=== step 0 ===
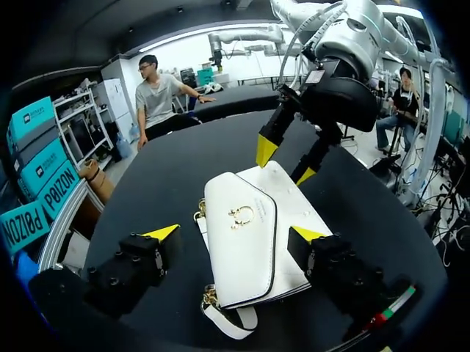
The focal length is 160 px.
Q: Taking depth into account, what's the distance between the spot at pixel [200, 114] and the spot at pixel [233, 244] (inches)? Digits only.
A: 40.4
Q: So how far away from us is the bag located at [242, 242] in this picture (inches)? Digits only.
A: 6.1
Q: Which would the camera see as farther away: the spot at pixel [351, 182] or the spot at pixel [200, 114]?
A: spot at pixel [200, 114]
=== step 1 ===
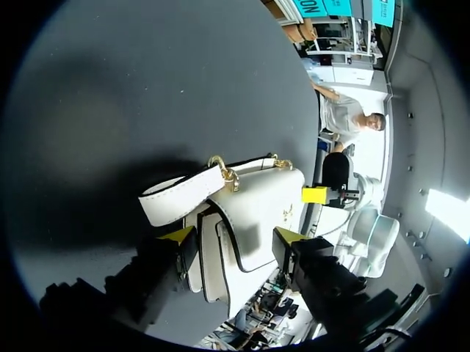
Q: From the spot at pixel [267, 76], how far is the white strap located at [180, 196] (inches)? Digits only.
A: 8.6
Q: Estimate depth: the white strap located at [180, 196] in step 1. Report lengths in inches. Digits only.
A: 2.9
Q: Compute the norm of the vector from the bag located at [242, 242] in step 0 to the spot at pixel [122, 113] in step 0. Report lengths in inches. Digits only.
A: 189.2
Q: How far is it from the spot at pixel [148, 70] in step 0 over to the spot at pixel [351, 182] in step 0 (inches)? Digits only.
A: 66.0
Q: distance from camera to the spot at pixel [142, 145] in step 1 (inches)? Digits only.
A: 3.4
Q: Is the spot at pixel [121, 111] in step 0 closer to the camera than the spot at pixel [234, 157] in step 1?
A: no
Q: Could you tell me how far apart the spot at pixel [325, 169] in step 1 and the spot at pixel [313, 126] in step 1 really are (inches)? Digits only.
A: 12.6
